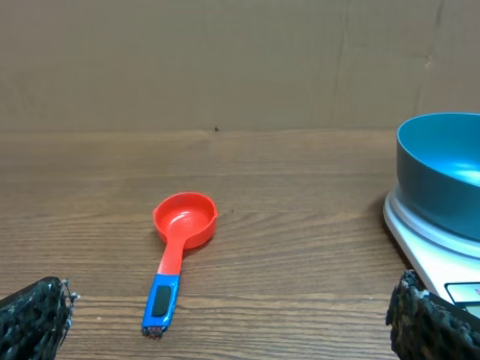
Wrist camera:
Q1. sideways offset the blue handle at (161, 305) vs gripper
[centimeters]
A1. 5.8 cm left, approximately.

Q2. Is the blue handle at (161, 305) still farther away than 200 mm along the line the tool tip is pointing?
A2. no

